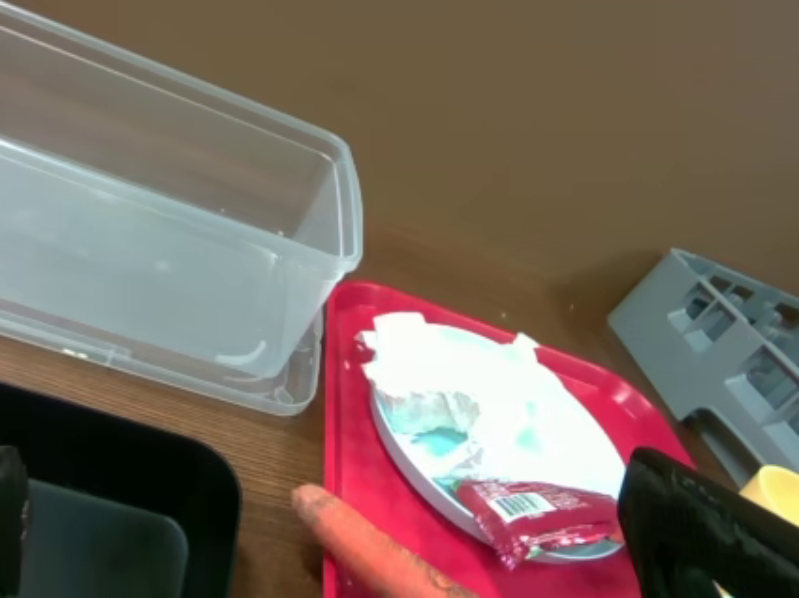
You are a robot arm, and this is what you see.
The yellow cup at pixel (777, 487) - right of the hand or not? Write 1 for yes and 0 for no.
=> 1
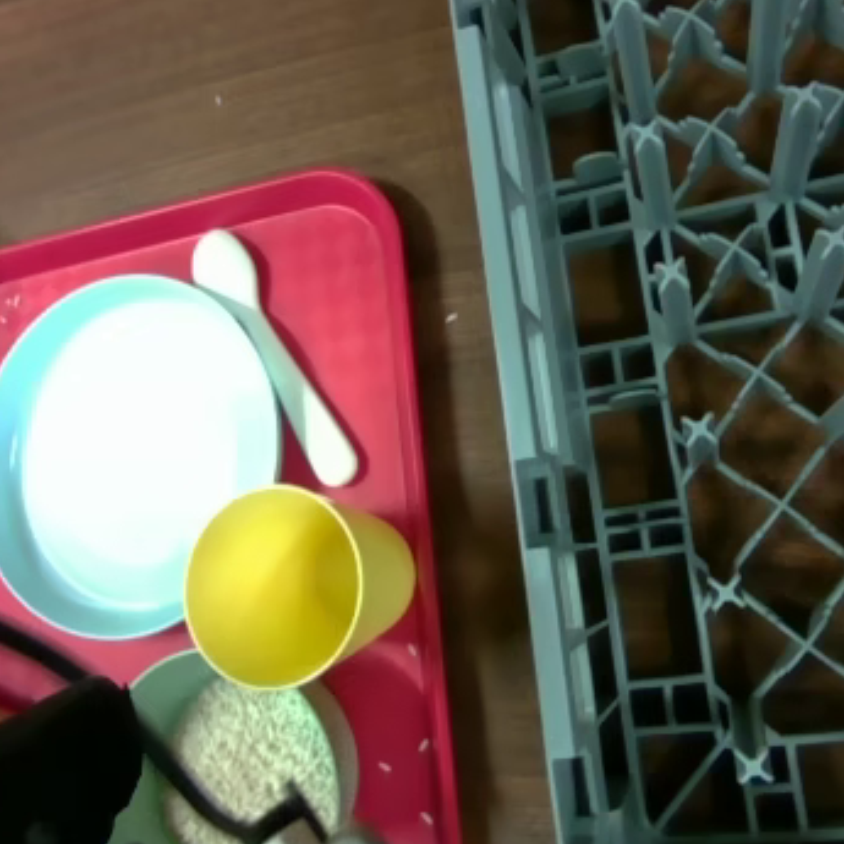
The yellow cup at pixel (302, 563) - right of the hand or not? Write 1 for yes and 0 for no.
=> 0
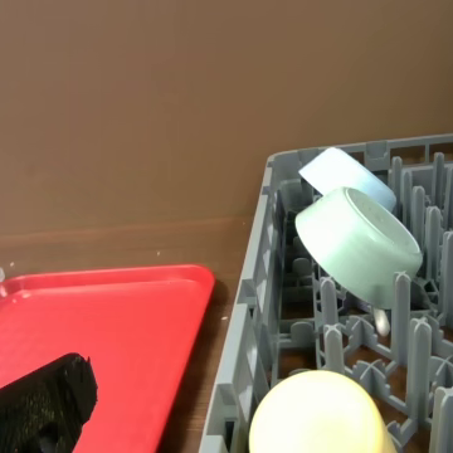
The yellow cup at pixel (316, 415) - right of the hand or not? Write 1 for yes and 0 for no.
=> 1
